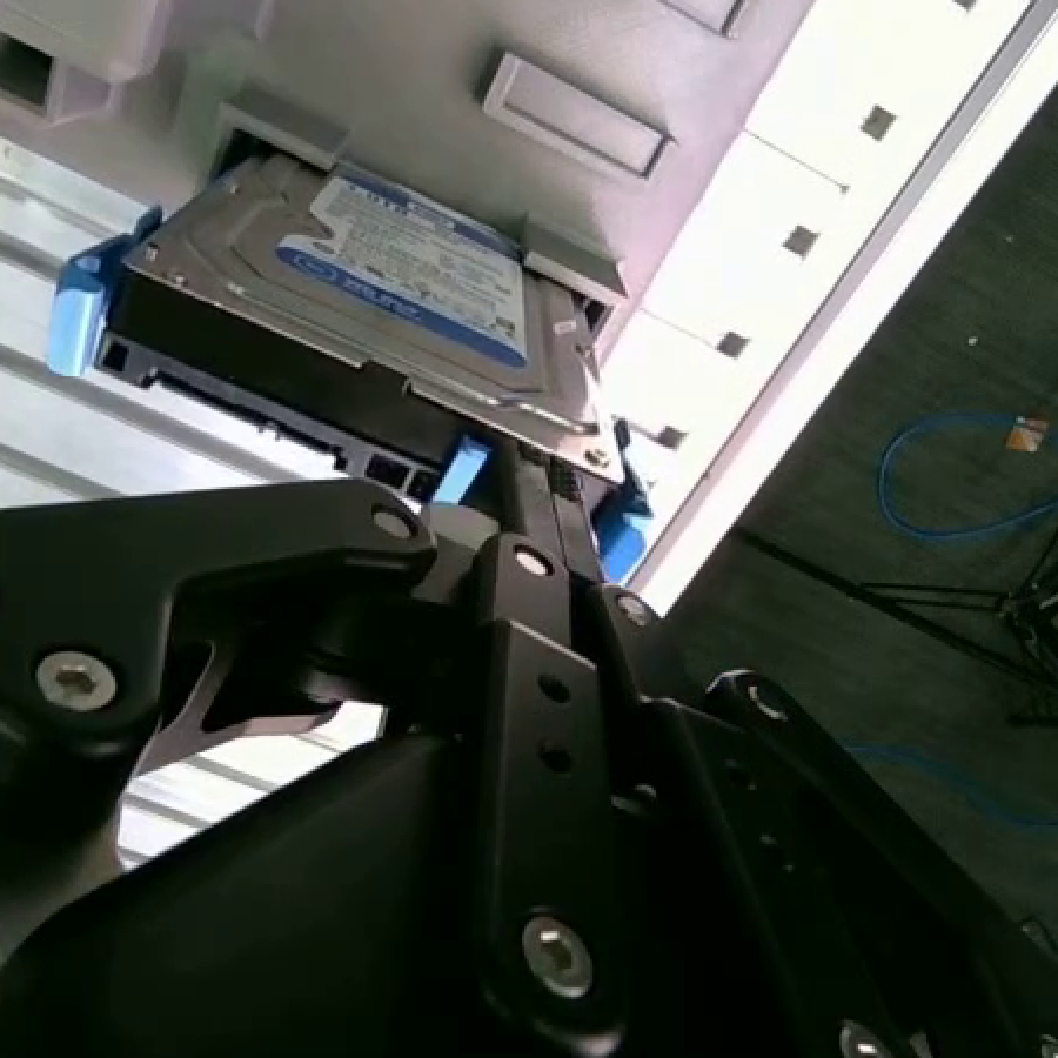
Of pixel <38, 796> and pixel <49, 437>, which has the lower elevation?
Pixel <49, 437>.
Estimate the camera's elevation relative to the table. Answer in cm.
Approx. 31.7cm.
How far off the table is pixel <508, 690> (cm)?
Approx. 24.7cm.
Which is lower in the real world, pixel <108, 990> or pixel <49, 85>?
Pixel <49, 85>.
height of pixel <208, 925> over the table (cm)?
Approx. 27.8cm.
